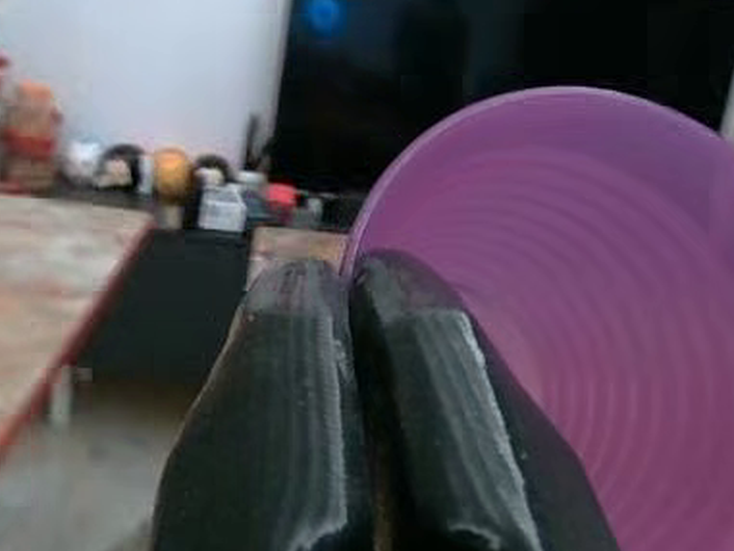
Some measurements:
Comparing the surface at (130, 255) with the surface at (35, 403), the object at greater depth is the surface at (130, 255).
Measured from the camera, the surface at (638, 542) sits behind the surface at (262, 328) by 5.6 centimetres.
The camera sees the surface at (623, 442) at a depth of 14.8 centimetres.
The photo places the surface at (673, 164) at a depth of 12.8 centimetres.
